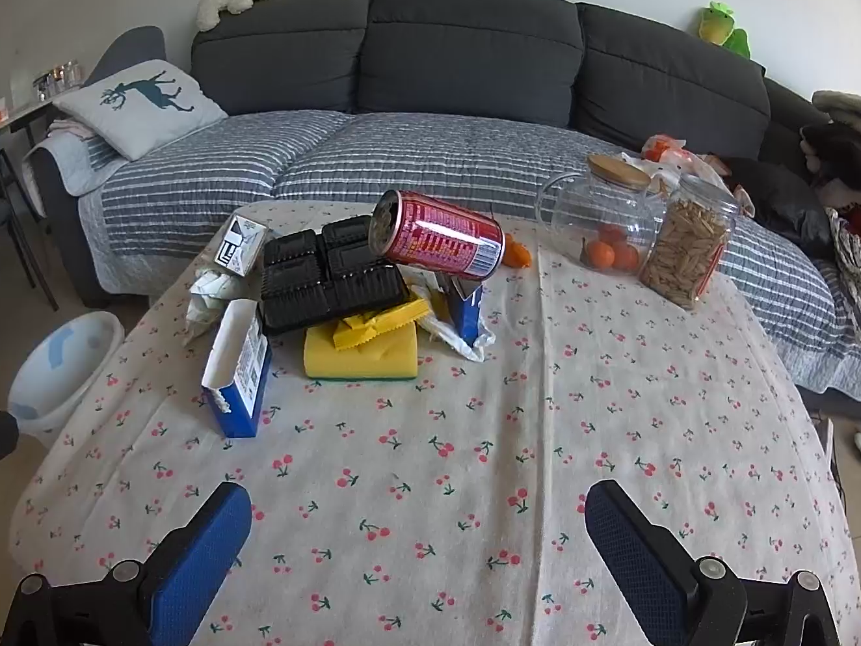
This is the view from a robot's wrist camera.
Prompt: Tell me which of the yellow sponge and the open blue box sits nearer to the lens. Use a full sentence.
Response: Checking the yellow sponge against the open blue box, the one with less depth is the open blue box.

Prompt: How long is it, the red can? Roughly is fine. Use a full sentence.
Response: The physical length of the red can comes to roughly 10 cm.

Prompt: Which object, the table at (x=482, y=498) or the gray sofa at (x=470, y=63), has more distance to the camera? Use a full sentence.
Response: Between the table and the gray sofa, the object deeper in the scene is the gray sofa.

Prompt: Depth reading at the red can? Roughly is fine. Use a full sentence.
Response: The red can has a depth from the camera of 25 cm.

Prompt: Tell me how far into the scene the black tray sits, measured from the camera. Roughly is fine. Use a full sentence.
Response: The scene depth at the black tray is 28 cm.

